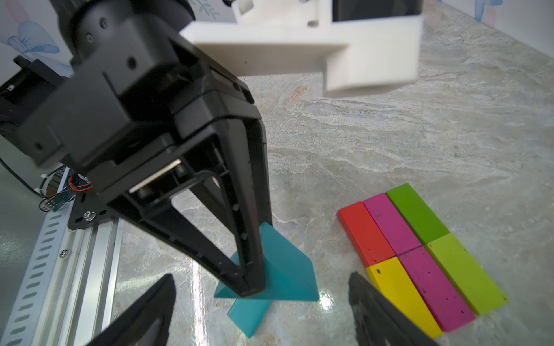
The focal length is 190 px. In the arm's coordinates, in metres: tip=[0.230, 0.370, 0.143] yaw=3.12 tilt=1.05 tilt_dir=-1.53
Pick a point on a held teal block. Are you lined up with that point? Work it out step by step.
Held teal block: pixel (287, 269)
Going straight down, the gripper lands at: (266, 283)
Offset right in the picture ≈ 0.011 m
Offset up in the picture ≈ 0.007 m
Picture right, in the arm's axes = (cos(yaw), sin(yaw)) = (cos(3.12), sin(3.12)) = (-1.000, 0.022)
Picture up, in the arm's axes = (-sin(yaw), cos(yaw)) = (-0.022, -1.000)
Move = offset right * picture right + offset up * picture up = 0.011 * (-1.000, 0.022) + 0.007 * (-0.022, -1.000) = (-0.011, -0.007) m
Goal = tip + move = (0.230, 0.370) + (-0.011, -0.007) = (0.219, 0.363) m
Distance to move = sqrt((-0.011)^2 + (-0.007)^2) = 0.013 m
Lined up (within 0.02 m)? 0.013 < 0.02, so yes
